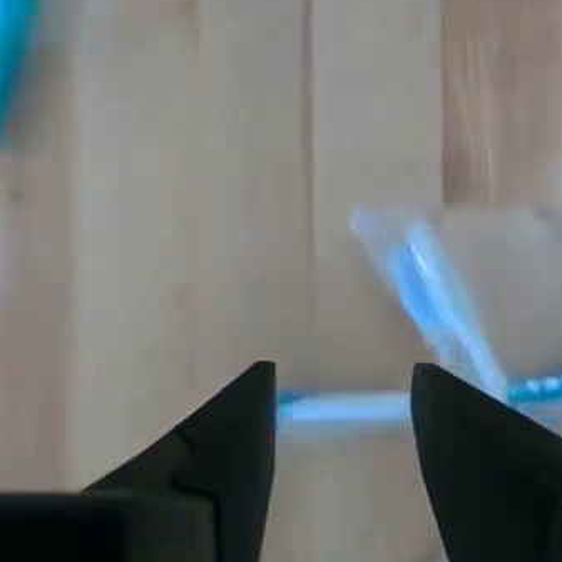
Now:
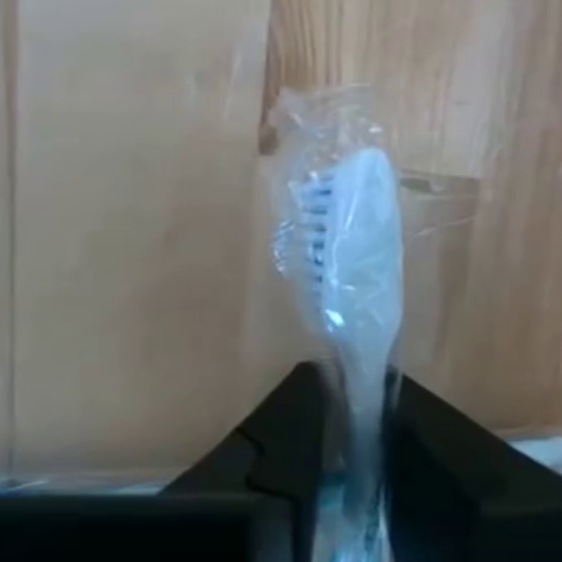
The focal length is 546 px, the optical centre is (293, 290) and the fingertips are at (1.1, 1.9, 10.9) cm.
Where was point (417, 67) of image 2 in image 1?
[532, 150]
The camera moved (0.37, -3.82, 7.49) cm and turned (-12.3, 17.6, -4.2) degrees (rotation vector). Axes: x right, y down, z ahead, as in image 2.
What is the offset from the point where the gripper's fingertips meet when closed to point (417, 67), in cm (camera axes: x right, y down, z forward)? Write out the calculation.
In image 1: (532, 150)
Lens distortion: small
Corrected for the turn = (532, 150) rotated by (12.3, -17.6, 4.2) degrees = (374, 46)
Parallax in x = 374 - 417 = -43 px
Pixels from centre = 374 - 293 = 81 px
Depth = (focal length * move right - pixels from centre * move ahead) / parallax = (546 * 0.37 - 81 * 7.49) / (-43) = (202.02 - 606.69) / (-43) = -404.67 / (-43) = 9.4 cm
Right of the camera = (x - centre x) * depth / focal length = (417 - 293) * 9.4 / 546 = 2.1 cm
Down from the camera = (y - centre y) * depth / focal length = (67 - 290) * 9.4 / 546 = -3.8 cm
Offset = (right, down, depth) - fingertips = (2.1, -3.8, 9.4) - (1.1, 1.9, 10.9) = (1.0, -5.7, -1.5) cm
Between the fingers? no
